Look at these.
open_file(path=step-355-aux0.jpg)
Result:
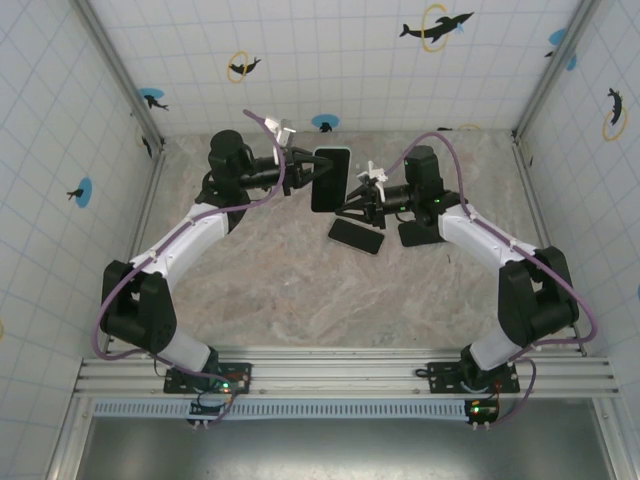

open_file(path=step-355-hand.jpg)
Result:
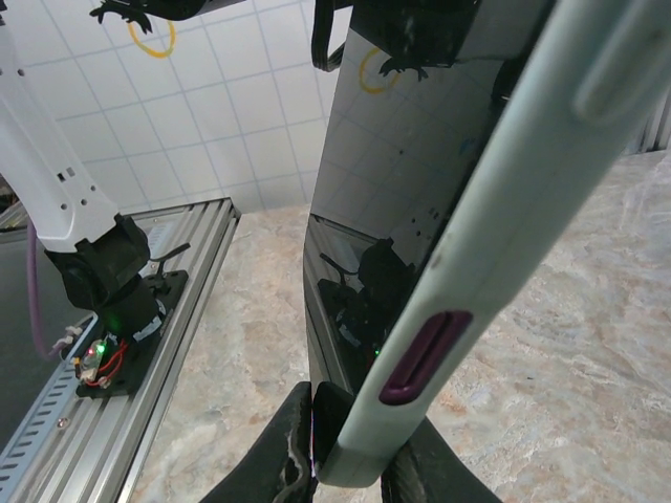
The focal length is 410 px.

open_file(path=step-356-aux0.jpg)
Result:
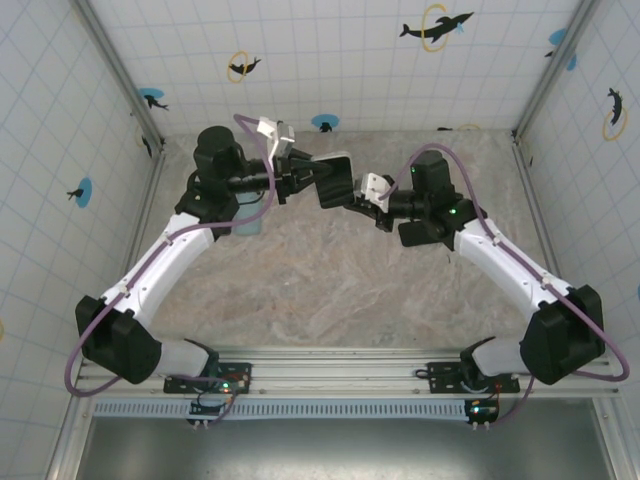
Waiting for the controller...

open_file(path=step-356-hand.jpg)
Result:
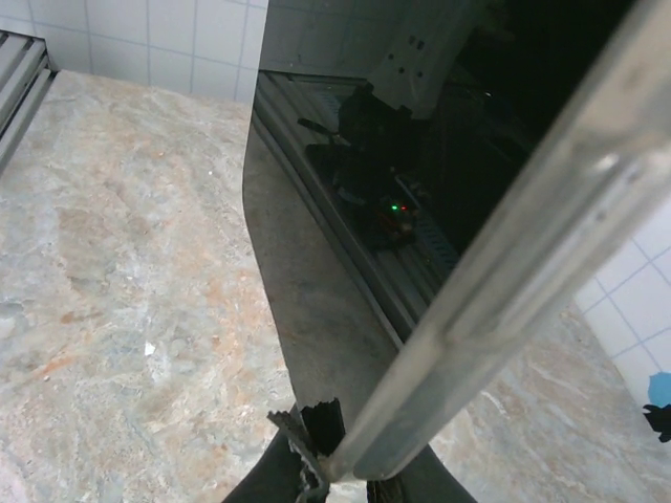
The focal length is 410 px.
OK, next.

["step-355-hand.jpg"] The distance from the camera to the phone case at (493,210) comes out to forty-two millimetres.
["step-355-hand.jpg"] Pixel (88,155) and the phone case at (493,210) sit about eight hundred twenty-five millimetres from each other.
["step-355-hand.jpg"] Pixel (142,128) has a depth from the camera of six hundred eighty-two millimetres.
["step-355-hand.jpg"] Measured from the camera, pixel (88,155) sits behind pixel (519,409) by three hundred sixty-nine millimetres.
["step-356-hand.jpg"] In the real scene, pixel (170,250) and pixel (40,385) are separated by one hundred sixty-one millimetres, point to point.
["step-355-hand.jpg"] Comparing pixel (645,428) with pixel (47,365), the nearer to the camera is pixel (645,428).
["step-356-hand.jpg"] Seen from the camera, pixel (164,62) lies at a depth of six hundred thirty-four millimetres.
